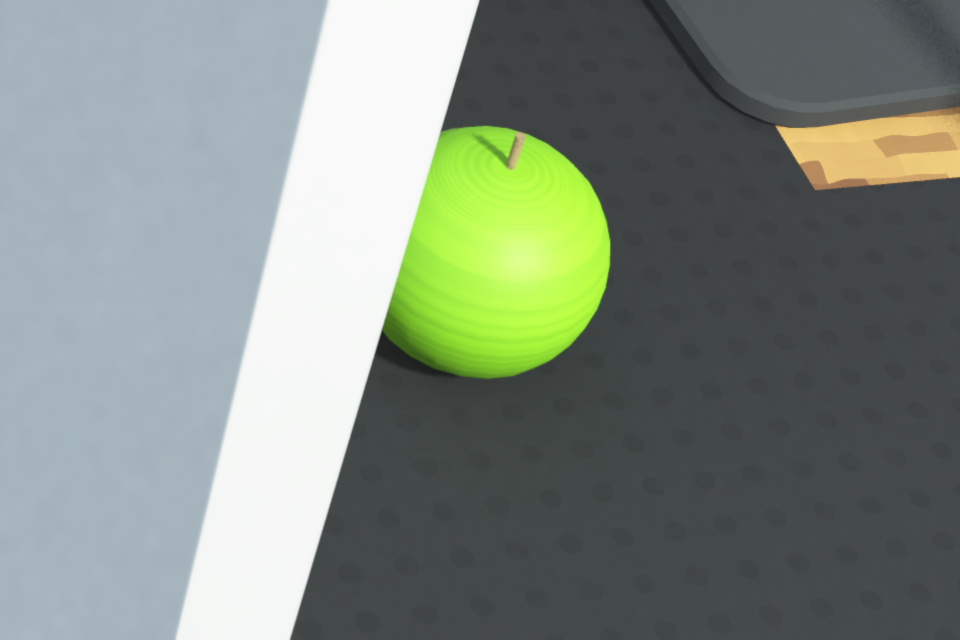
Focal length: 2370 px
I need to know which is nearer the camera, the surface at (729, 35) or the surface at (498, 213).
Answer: the surface at (498, 213)
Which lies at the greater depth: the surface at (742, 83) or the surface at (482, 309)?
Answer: the surface at (742, 83)
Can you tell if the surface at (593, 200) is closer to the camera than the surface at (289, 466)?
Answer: no
